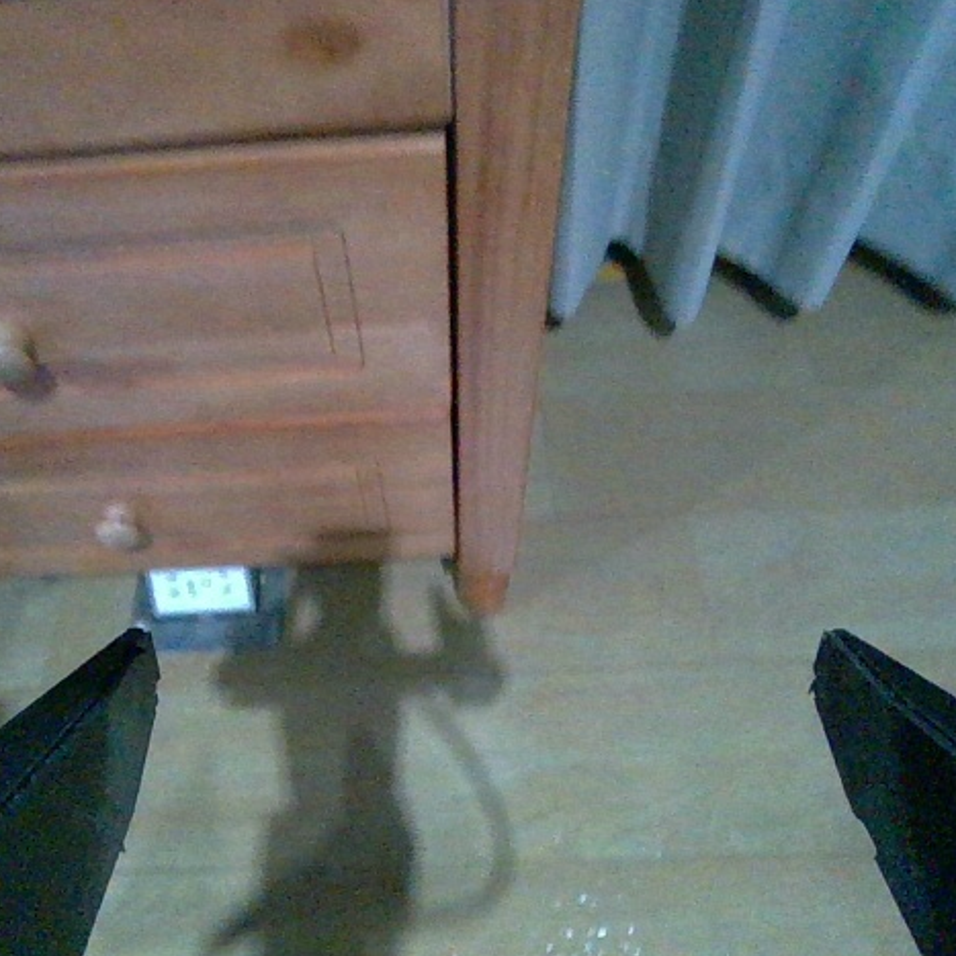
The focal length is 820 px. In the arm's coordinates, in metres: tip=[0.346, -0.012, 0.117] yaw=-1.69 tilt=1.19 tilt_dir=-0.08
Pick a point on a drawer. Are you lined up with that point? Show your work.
Drawer: pixel (111, 285)
Spot straight below the gripper: below the image
Gap right in the image ~ -0.134 m
Gap up in the image ~ 0.203 m
Image right, in the arm's axes = (cos(yaw), sin(yaw)) = (cos(-1.69), sin(-1.69)) = (-0.119, -0.993)
Image up, in the arm's axes = (-sin(yaw), cos(yaw)) = (0.993, -0.119)
Move = gap right * image right + gap up * image up = -0.134 * (-0.119, -0.993) + 0.203 * (0.993, -0.119) = (0.218, 0.109) m
Goal = tip + move = (0.346, -0.012) + (0.218, 0.109) = (0.564, 0.097) m
Distance to move = sqrt(0.218**2 + 0.109**2) = 0.244 m
Lined up (within 0.02 m)? 0.244 >= 0.02, so no
